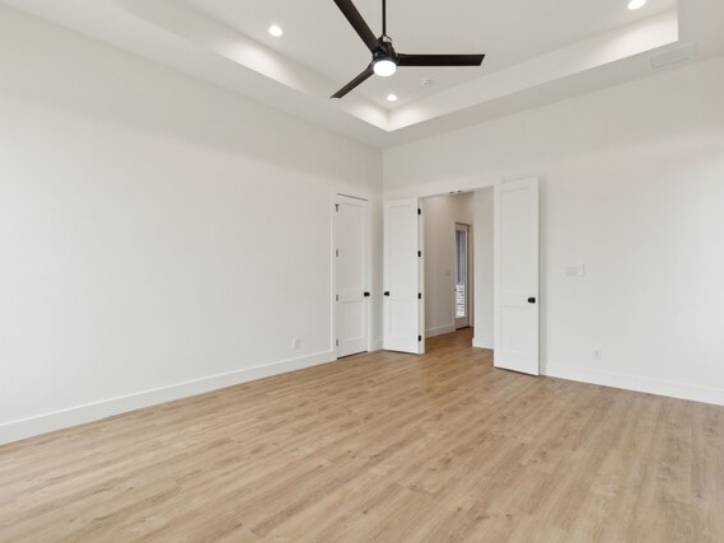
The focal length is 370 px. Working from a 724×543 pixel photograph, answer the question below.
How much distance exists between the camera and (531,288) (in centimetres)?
465

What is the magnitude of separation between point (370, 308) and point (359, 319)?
0.28 m

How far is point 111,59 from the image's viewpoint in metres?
3.57

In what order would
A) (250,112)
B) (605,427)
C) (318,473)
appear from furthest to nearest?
1. (250,112)
2. (605,427)
3. (318,473)

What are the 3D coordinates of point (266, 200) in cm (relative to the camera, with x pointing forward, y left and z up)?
(478, 120, 90)

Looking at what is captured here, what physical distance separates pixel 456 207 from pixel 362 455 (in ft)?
21.1

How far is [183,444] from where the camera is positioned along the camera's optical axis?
9.68ft

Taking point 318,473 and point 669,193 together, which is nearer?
point 318,473

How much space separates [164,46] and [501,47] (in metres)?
3.38

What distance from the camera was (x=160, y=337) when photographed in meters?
3.87

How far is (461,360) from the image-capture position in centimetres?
546

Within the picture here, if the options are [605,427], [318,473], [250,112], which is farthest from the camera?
[250,112]

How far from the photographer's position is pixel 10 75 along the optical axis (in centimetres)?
309

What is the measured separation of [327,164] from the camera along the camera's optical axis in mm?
5555

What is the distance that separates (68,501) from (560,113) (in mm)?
5775

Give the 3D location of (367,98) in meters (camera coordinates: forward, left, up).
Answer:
(5.20, -0.08, 2.41)

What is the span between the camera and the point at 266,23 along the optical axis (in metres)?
3.70

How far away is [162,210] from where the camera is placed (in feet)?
12.8

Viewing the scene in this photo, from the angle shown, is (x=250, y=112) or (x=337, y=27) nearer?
(x=337, y=27)

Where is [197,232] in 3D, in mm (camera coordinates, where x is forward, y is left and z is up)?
(4152, 1780, 429)

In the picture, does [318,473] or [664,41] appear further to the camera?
[664,41]

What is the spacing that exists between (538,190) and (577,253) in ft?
3.04

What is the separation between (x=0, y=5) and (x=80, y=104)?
784mm
